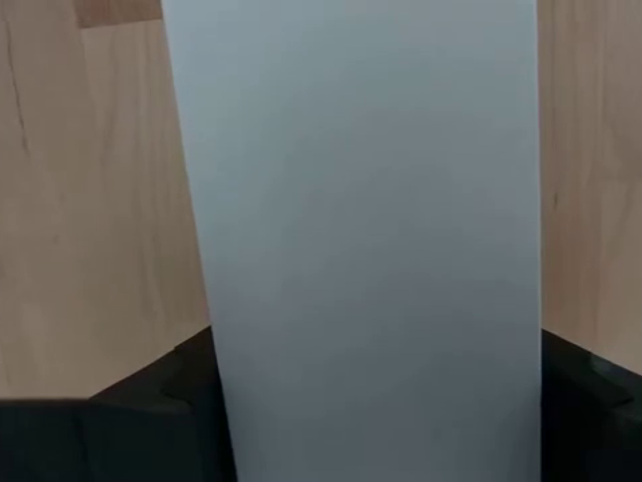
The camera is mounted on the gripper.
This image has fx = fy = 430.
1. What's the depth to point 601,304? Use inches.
4.3 in
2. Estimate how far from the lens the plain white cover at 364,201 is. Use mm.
61 mm
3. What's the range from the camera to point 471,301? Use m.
0.063 m
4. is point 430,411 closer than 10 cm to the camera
yes
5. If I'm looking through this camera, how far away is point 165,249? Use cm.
11.6 cm
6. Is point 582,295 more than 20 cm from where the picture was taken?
no
